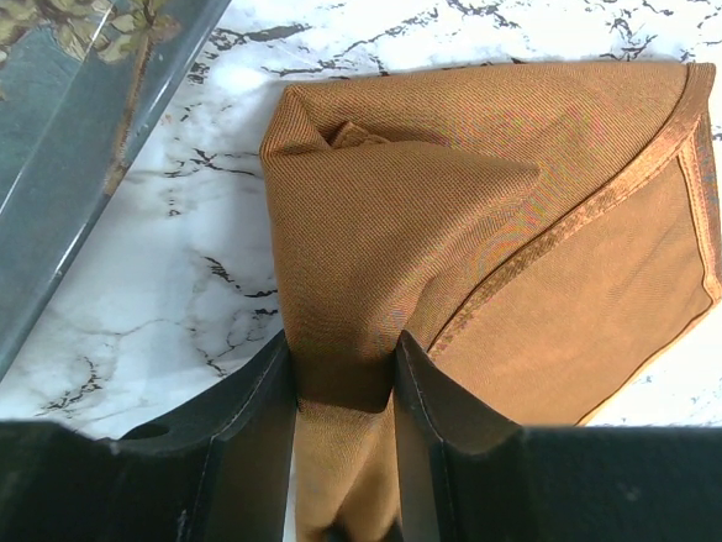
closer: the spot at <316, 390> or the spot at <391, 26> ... The spot at <391, 26>.
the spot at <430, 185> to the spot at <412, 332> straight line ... 63 mm.
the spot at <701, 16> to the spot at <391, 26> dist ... 115 mm.
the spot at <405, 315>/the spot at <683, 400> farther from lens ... The spot at <683, 400>.
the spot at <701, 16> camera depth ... 156 mm.
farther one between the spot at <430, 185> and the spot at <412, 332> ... The spot at <412, 332>.
